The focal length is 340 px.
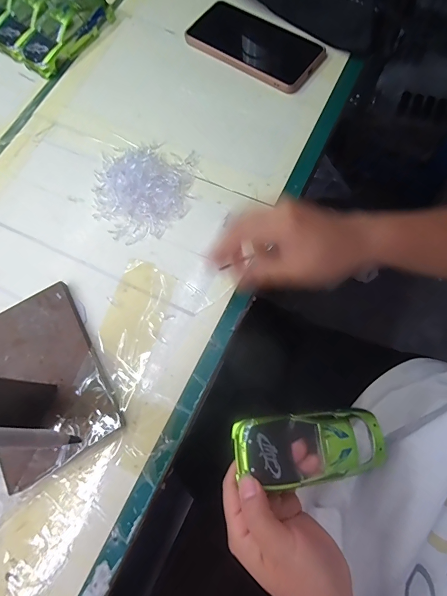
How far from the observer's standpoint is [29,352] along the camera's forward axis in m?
0.31

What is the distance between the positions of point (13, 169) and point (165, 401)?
0.31 m

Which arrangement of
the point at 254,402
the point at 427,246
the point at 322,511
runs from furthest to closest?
1. the point at 254,402
2. the point at 322,511
3. the point at 427,246

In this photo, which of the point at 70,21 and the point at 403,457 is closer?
the point at 403,457

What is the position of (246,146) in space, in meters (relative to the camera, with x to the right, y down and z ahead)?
(0.026, -0.167, 0.372)

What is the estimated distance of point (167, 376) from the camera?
1.010 ft

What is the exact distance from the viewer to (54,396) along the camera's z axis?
30.1 cm

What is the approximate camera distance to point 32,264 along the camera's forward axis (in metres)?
0.35

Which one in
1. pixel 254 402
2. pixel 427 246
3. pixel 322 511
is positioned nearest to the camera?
pixel 427 246

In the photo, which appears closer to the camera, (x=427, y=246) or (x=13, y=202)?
(x=427, y=246)

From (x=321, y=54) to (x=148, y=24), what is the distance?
227mm

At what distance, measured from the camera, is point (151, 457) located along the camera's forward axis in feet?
0.95

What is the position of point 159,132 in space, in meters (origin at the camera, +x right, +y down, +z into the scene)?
(-0.072, -0.187, 0.383)

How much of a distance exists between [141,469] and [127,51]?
475 mm

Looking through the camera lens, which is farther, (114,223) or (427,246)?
(114,223)

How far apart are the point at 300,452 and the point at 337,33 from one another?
444mm

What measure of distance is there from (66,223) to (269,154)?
0.751ft

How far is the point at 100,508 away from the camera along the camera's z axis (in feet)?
0.93

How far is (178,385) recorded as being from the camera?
305mm

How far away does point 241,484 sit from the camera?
25.3 cm

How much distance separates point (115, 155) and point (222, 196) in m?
0.13

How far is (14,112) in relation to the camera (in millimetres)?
409

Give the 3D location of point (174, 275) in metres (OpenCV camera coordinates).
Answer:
(-0.048, -0.022, 0.335)
